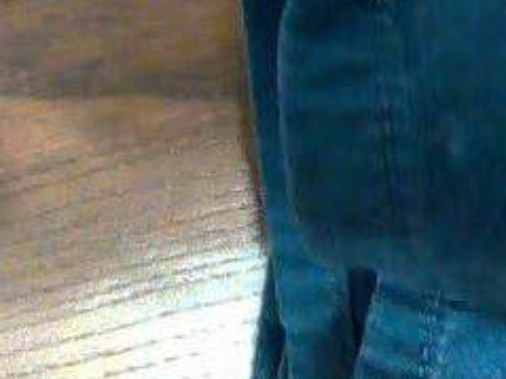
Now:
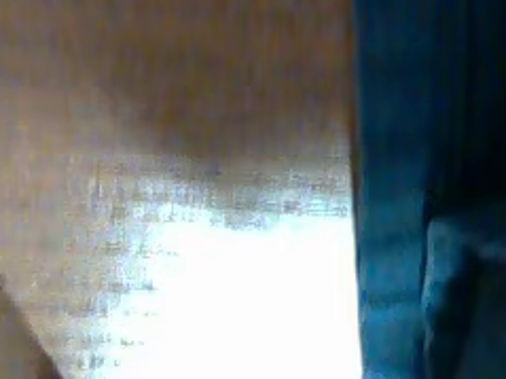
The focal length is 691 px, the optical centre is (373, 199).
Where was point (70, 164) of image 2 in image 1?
[241, 240]
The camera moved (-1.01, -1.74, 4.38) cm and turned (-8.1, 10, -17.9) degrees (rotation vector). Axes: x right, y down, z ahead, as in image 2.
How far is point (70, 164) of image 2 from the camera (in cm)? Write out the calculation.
Match in image 1: (241, 240)
Lens distortion: small
Corrected for the turn = (241, 240) rotated by (8.1, -10, 17.9) degrees = (120, 78)
Parallax in y = 78 − 164 = -86 px
Pixels from centre = 78 − 199 = -121 px
Depth = (focal length × move down − pixels from centre × move ahead) / parallax = (691 × (-1.74) − (-121) × 4.38) / (-86) = (-1202.34 − (-529.98)) / (-86) = -672.36 / (-86) = 7.8 cm
